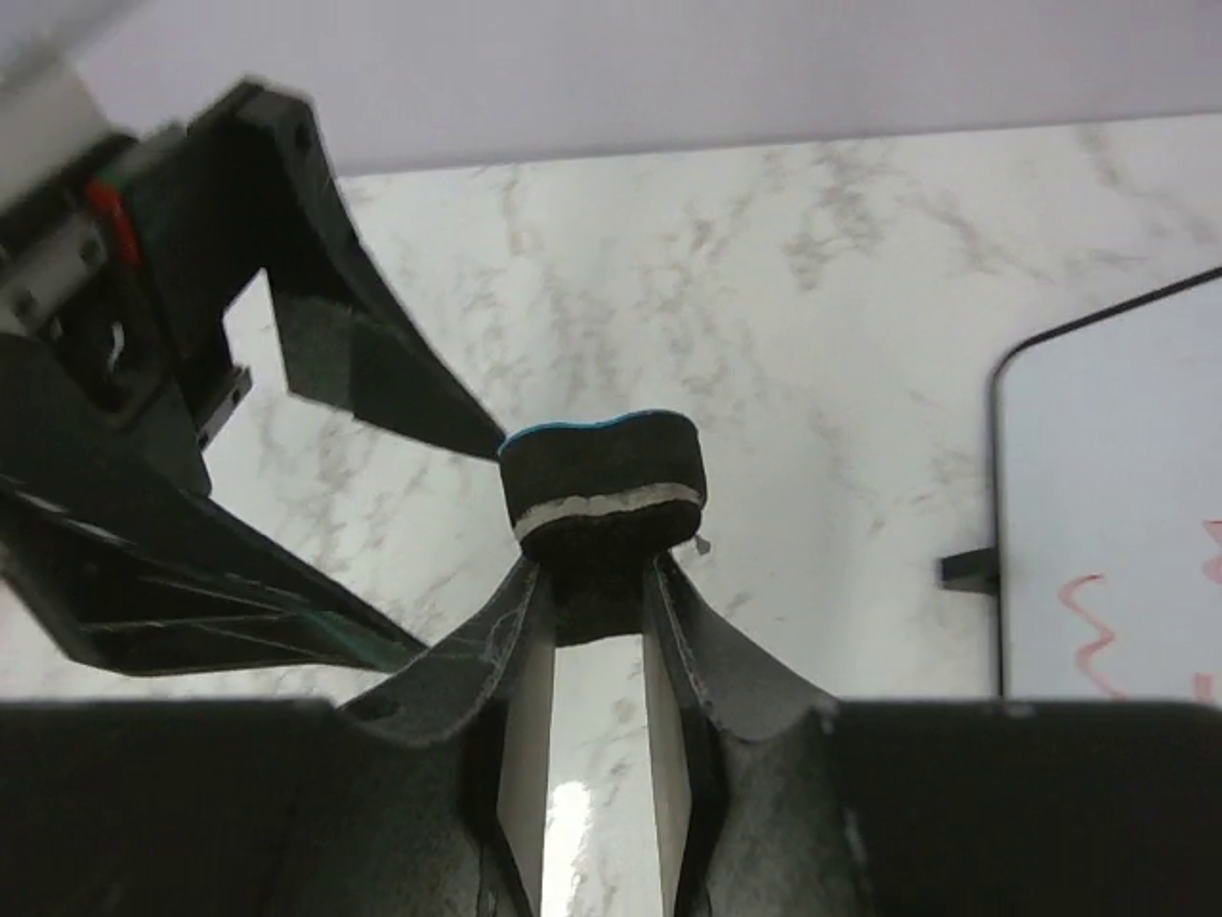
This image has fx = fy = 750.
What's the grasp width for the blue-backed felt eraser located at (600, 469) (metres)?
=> 0.026
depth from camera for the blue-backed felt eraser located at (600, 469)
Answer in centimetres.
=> 13.4
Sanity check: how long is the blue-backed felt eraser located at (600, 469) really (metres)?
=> 0.036
